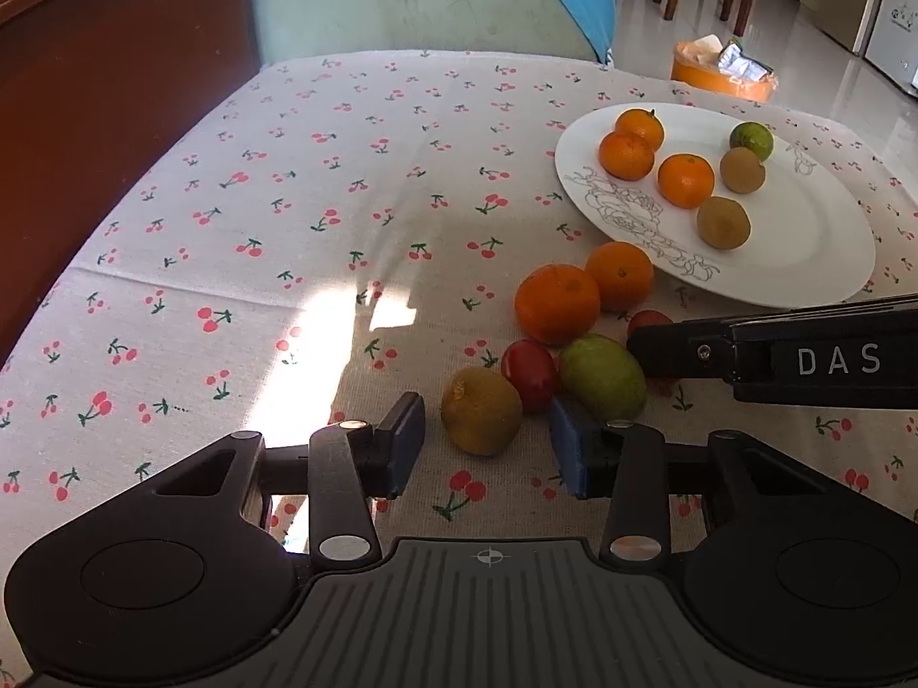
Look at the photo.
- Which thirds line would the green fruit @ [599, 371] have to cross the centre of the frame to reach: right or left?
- Left
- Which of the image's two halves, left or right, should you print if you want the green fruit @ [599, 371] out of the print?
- Left
